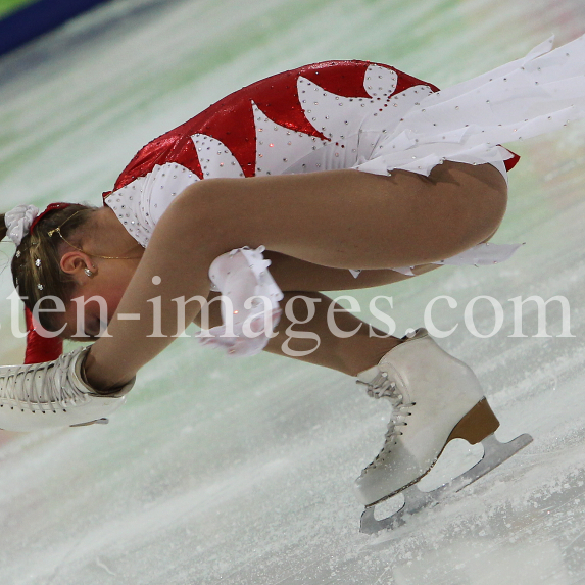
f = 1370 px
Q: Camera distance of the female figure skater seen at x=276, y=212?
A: The female figure skater seen at x=276, y=212 sits about 173cm away.
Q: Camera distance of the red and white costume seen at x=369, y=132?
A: The red and white costume seen at x=369, y=132 sits about 190cm away.
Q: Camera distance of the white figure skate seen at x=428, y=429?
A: The white figure skate seen at x=428, y=429 sits about 185cm away.
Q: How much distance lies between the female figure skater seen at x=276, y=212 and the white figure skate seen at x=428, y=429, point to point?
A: About 37cm.
